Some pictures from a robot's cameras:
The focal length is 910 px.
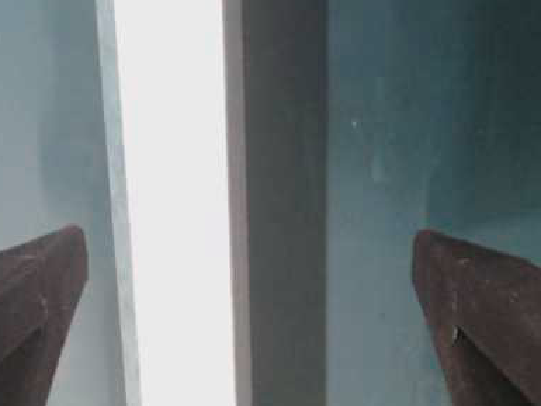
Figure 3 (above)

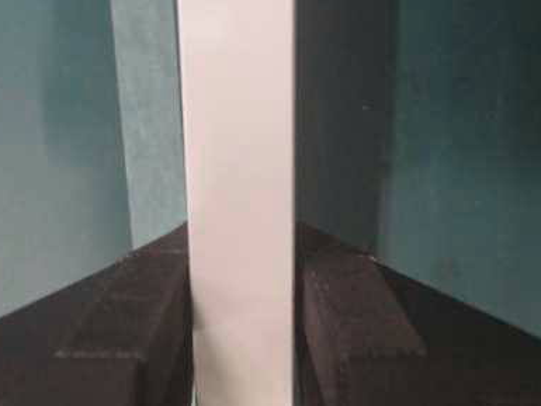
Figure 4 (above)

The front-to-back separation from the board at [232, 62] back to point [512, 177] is 5.8 centimeters.
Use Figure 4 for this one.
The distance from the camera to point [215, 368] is 13.0 centimeters.
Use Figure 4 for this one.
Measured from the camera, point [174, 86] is 15.1 centimeters away.
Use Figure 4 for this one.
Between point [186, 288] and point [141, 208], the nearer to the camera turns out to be point [186, 288].
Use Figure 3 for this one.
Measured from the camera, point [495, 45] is 16.4 centimeters away.
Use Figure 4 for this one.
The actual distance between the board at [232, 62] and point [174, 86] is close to 3.8 centimeters.
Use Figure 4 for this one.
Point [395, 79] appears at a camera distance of 16.7 centimeters.
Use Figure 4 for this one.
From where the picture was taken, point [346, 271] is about 12.1 centimeters away.
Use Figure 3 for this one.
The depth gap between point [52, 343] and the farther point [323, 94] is 3.2 centimeters.
